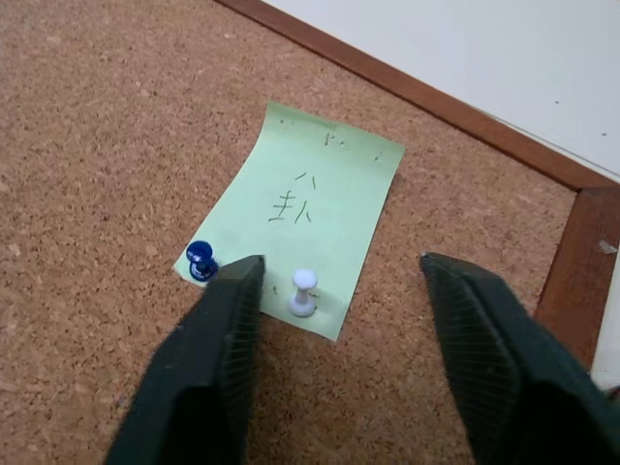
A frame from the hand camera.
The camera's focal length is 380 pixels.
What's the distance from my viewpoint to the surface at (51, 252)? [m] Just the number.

0.106

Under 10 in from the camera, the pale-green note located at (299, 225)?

Yes.

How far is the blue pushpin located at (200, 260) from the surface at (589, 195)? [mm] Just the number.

153

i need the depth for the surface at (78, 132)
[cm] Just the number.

13.4

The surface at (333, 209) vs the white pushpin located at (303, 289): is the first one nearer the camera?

No.

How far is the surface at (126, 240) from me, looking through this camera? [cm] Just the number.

11.2

